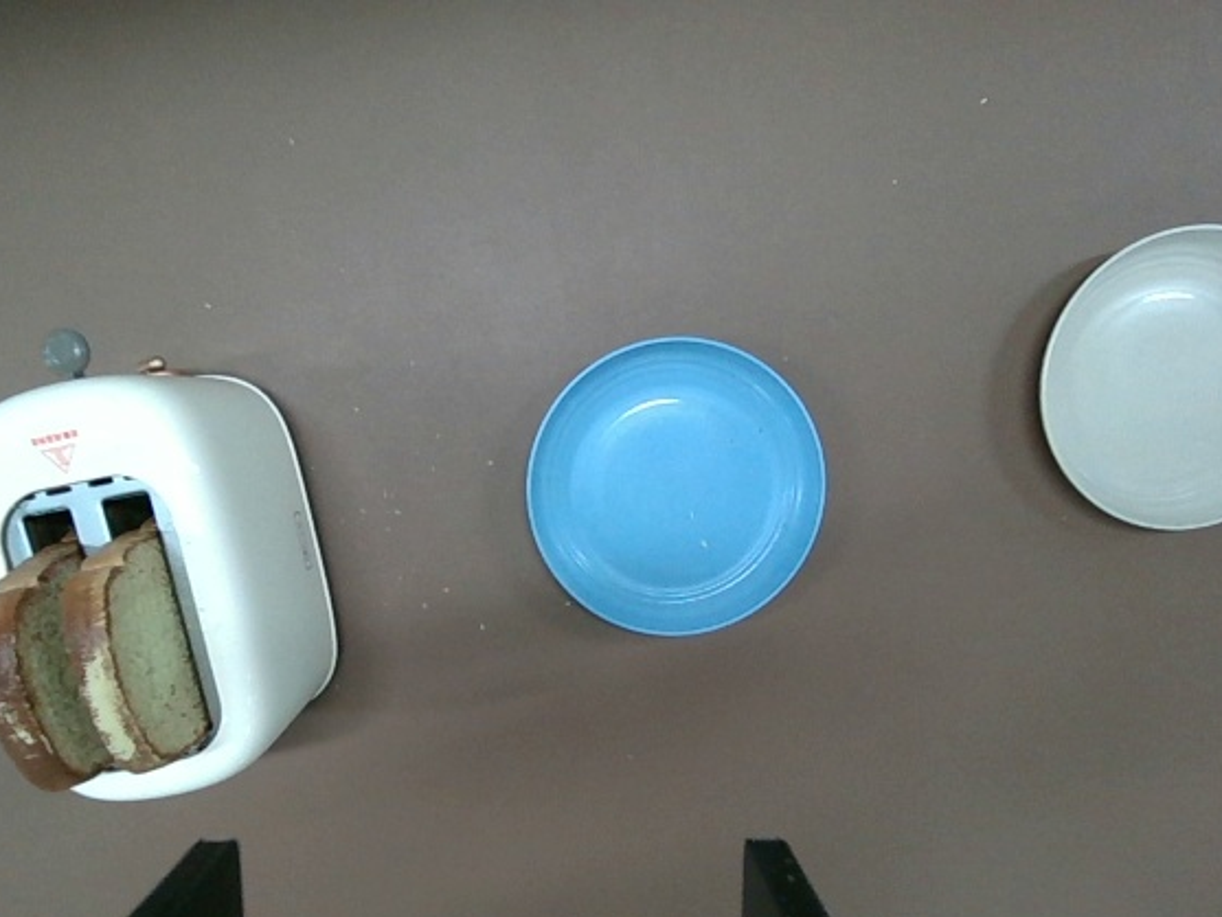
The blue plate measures 19.8 cm across.
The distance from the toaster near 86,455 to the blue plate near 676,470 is 35.5 cm.
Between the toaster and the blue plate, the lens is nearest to the toaster.
